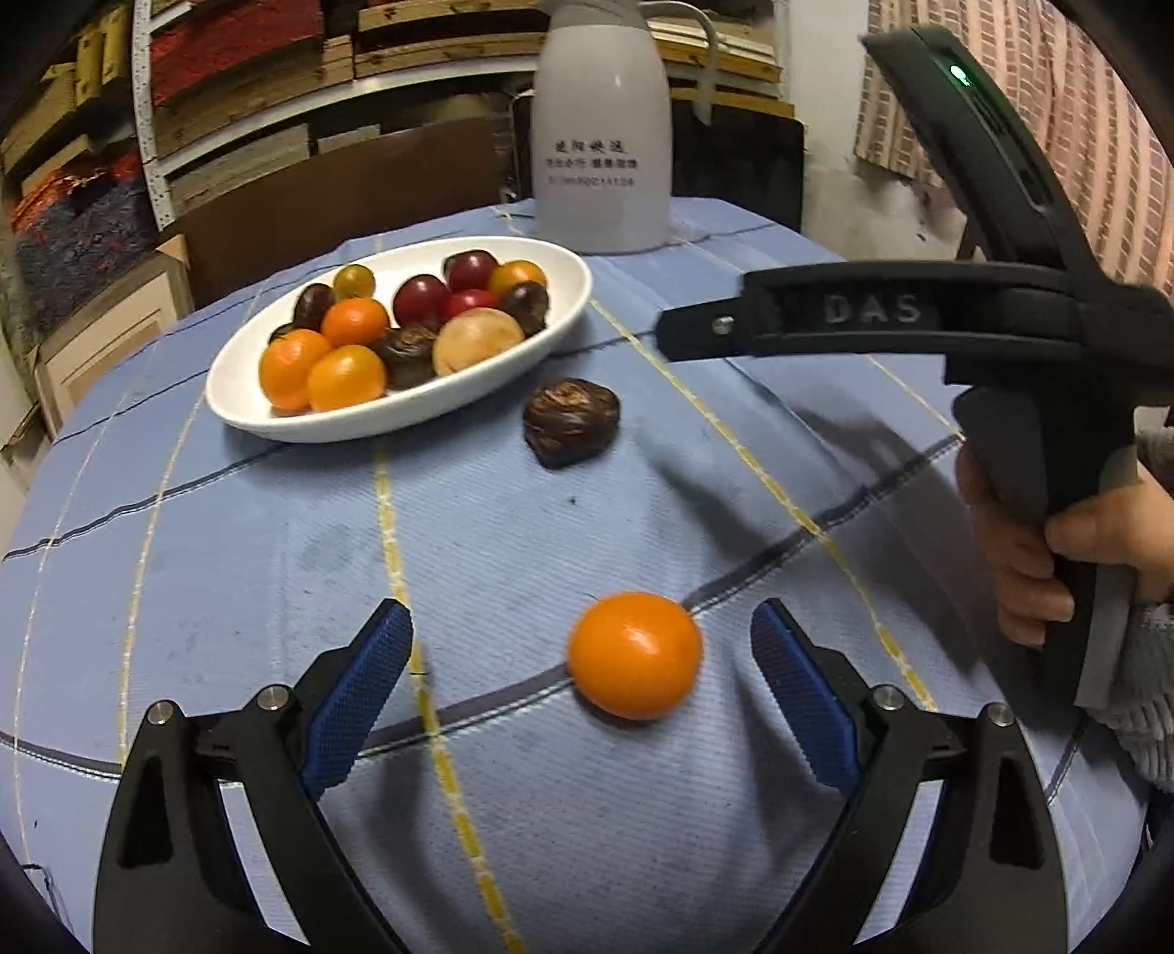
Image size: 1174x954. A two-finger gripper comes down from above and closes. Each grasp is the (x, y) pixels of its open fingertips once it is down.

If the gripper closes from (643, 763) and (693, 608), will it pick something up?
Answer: Yes

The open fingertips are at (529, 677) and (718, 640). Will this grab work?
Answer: Yes

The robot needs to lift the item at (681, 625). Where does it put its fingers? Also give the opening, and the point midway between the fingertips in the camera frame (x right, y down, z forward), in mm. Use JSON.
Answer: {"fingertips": [[533, 646], [726, 683]], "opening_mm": 59, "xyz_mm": [14, 54, 124]}

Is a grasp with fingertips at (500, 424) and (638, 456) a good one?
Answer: No

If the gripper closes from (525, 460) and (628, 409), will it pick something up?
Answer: Yes

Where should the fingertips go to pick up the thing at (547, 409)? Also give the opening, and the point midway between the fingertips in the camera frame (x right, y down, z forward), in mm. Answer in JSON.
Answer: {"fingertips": [[512, 489], [621, 385]], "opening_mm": 85, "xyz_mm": [-3, -24, 200]}

